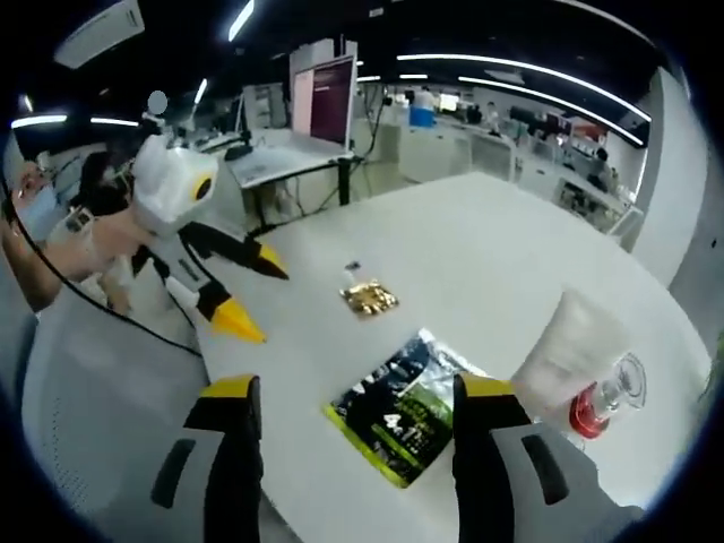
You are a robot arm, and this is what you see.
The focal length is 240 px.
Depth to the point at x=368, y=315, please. 32.0 centimetres
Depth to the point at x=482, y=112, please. 369.2 centimetres
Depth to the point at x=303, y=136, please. 62.0 centimetres
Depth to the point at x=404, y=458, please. 17.3 centimetres
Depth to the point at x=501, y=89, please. 309.1 centimetres
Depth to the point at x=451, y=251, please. 43.6 centimetres
